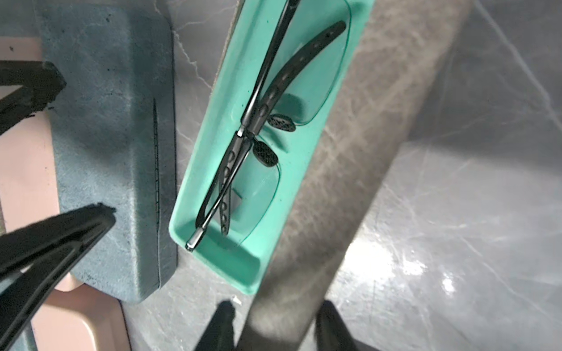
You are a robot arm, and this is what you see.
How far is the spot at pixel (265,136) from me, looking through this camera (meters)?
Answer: 0.159m.
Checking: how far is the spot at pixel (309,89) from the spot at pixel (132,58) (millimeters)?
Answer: 89mm.
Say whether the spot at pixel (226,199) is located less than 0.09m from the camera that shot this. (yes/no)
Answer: No.
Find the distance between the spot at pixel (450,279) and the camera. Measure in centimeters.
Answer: 15.7cm.
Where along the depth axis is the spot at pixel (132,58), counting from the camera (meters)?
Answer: 0.141m.
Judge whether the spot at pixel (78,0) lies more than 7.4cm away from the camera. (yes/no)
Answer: Yes.
